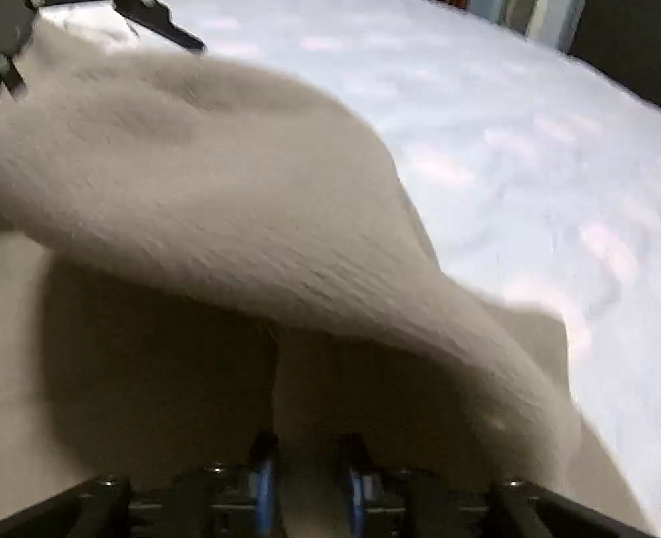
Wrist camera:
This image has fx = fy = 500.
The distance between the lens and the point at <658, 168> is 0.684 m.
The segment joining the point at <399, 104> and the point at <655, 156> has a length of 0.502 m.
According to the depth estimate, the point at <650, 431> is 0.274 m from the camera.
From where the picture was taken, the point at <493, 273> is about 0.370 m away.
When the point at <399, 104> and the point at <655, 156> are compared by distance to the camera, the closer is the point at <399, 104>.
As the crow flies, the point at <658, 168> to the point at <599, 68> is 1.518 m.
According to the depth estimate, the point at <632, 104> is 1.011 m from the camera.
